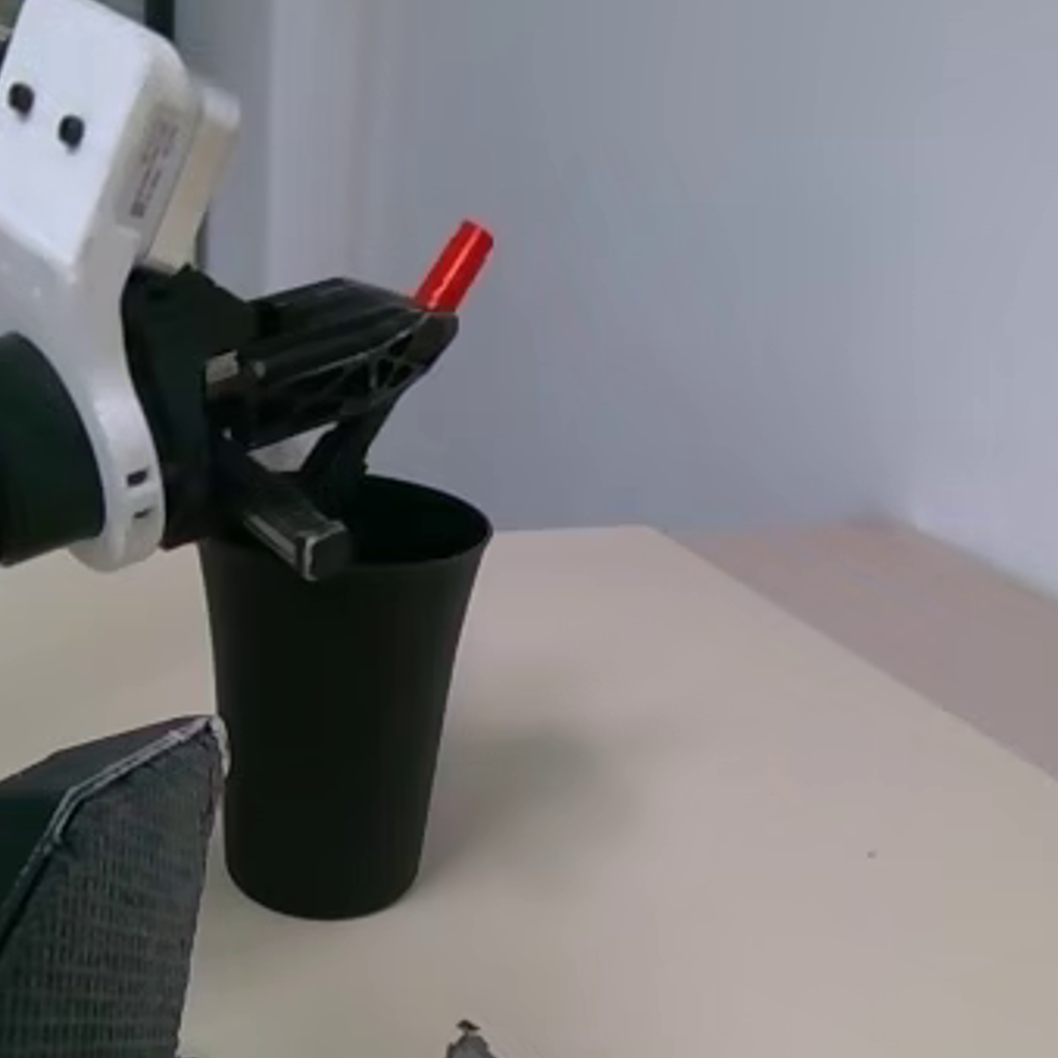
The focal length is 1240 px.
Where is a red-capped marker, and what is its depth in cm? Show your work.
Location: (450, 279)
Edge pixels: (430, 311), (482, 225)
Apparent size = √((482 - 430)² + (311 - 225)²) = 100 px
Real size ≈ 2.7 cm
Distance from the camera = focal length × real size / apparent size = 1240 × 2.7 / 100 = 33.5 cm
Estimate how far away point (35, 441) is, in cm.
24.8
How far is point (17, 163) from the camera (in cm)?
23.9
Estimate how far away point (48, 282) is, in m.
0.239
